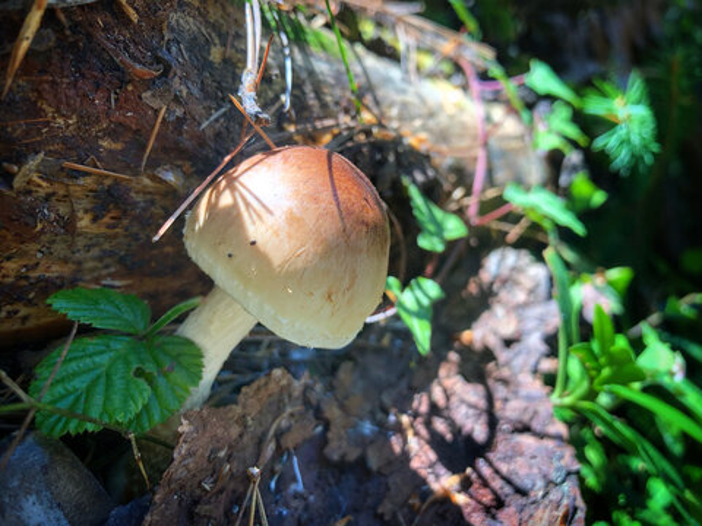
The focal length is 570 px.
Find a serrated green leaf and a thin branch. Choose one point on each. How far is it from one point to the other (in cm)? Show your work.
Serrated green leaf: at (92, 383), depth ≈ 14.2 cm
Thin branch: at (199, 189), depth ≈ 15.2 cm
Gap in the image plane ≈ 5.6 cm
Depth gap = 15.2 - 14.2 = 1.0 cm
Distance = √(gap in the image plane² + depth gap²) = √(5.6² + 1.0²) = 5.7 cm
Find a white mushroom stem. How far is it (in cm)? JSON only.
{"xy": [214, 336], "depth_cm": 16.4}
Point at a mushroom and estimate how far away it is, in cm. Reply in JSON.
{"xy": [287, 254], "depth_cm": 13.8}
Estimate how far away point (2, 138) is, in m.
0.13
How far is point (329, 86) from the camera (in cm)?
20.2
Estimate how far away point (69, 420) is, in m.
0.14
